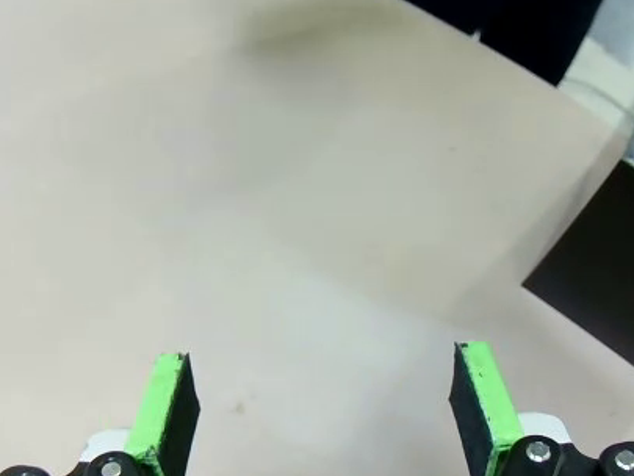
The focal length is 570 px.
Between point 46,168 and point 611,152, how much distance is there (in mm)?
399

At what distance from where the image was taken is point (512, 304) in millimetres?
322

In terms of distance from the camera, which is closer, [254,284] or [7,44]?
[254,284]

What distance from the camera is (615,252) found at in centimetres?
24.1

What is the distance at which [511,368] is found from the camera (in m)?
0.306

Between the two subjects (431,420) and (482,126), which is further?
(482,126)

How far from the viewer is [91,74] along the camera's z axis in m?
0.403

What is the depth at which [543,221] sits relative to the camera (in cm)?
34.3

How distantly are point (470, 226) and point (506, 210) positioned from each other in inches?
1.07

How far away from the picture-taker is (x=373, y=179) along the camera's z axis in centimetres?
35.8

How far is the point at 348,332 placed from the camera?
0.318 metres

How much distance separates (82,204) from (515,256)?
280 mm

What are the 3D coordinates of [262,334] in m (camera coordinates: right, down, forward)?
(-0.031, 0.055, 0.319)

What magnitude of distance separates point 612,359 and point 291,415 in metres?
0.192

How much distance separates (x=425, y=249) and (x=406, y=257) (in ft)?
0.042

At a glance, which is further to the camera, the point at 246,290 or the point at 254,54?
the point at 254,54

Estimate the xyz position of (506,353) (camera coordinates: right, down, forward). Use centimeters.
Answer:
(10.8, 6.6, 31.0)

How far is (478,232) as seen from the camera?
0.341m

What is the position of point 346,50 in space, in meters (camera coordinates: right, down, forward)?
(0.022, -0.137, 0.403)

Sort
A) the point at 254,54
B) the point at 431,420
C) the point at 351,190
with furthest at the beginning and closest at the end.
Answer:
the point at 254,54, the point at 351,190, the point at 431,420

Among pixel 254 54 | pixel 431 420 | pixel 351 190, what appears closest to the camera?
pixel 431 420

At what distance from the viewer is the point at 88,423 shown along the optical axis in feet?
0.981

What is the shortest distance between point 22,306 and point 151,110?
6.37 inches
